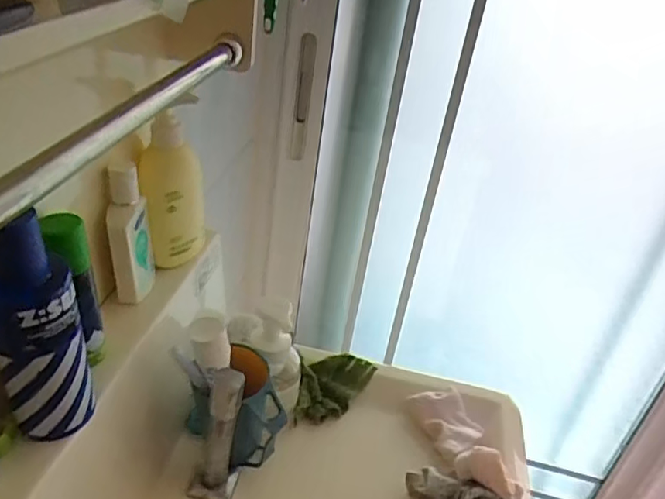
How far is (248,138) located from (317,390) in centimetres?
53.7

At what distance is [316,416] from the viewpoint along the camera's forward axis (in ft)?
2.12

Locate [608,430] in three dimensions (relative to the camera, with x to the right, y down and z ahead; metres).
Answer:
(0.586, 0.384, 1.247)

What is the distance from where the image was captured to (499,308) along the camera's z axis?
161.4 centimetres

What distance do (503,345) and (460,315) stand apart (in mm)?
195

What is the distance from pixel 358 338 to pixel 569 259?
667mm

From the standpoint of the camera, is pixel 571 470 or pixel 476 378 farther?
pixel 476 378

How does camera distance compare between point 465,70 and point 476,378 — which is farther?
point 476,378

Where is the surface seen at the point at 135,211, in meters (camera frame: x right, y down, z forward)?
(-0.176, -0.034, 0.499)

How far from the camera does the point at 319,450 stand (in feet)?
2.04

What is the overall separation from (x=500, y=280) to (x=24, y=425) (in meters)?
1.32

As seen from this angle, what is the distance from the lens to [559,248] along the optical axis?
155.2 cm

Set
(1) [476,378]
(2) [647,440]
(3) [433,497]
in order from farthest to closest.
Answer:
(1) [476,378], (2) [647,440], (3) [433,497]

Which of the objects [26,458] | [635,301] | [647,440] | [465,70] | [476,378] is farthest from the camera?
[476,378]

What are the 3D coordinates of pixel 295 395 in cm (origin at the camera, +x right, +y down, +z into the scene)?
(-4.2, 16.2, 63.0)

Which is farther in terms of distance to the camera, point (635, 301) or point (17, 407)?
point (635, 301)

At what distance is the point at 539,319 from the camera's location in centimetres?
170.8

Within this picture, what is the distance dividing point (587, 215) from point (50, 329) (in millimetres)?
1462

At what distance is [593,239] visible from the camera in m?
1.59

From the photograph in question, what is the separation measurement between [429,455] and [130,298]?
0.36 metres

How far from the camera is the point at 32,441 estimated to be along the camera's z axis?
1.257 feet

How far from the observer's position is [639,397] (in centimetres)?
119.7

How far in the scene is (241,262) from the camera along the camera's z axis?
4.584 feet
